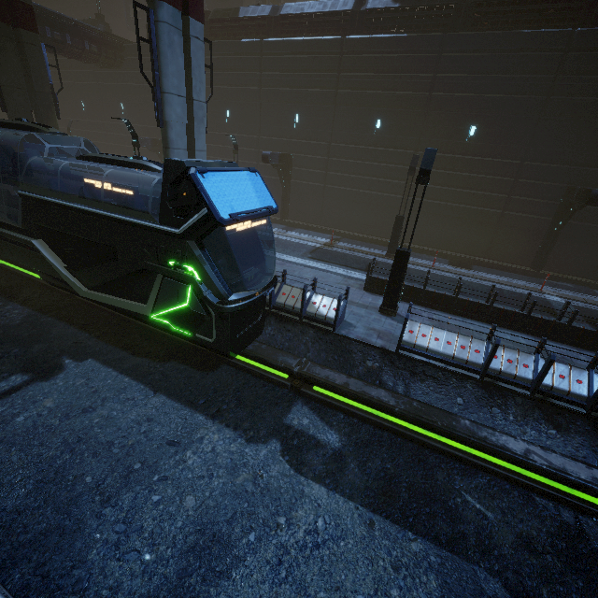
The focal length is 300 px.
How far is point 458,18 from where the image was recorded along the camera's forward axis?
16625mm

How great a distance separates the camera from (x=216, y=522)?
18.0ft

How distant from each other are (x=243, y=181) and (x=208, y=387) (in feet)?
18.6

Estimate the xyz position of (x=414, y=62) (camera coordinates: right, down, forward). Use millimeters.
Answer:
(6868, -14098, 17797)

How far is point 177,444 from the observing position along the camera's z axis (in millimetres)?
6820

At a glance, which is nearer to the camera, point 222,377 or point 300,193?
point 222,377

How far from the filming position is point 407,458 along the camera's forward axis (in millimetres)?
7086

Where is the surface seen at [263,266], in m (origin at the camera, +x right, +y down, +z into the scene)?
(-1.07, -0.96, 8.89)

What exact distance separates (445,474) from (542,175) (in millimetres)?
18563

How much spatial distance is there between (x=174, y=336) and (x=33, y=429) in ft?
13.7

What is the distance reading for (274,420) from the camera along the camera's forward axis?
25.2ft

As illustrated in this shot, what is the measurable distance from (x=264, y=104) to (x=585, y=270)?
2419cm

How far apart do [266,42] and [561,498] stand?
27.5 m

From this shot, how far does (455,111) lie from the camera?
18.0 meters

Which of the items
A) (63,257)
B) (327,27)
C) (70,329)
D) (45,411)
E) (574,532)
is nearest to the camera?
(574,532)

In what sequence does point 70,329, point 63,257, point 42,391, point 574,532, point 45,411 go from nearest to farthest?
point 574,532
point 45,411
point 42,391
point 63,257
point 70,329

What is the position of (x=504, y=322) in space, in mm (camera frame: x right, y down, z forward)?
(7658, 890, 11164)

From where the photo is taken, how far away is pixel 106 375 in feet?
28.0

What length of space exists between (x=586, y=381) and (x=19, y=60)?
26.3 meters

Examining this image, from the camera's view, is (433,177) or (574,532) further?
(433,177)

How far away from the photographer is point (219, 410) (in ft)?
25.6

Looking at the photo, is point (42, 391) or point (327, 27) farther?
point (327, 27)

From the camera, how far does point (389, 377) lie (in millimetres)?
8992
